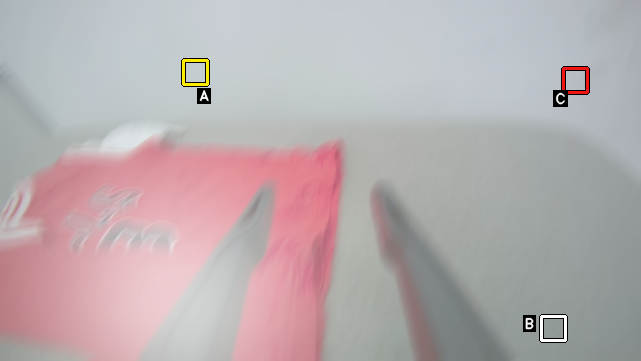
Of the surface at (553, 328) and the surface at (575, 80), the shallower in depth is the surface at (553, 328).
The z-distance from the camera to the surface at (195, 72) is 54.1 centimeters.
